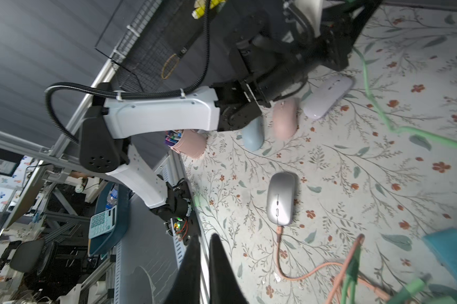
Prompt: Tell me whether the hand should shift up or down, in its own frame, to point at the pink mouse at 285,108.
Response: down

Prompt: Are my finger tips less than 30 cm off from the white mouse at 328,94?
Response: no

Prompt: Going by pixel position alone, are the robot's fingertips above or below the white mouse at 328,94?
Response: below

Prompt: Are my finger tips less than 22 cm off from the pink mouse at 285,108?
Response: no

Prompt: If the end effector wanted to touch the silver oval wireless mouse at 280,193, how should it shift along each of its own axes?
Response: right 16.2 cm, down 18.1 cm and forward 24.6 cm

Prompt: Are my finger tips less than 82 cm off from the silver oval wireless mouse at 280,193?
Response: yes

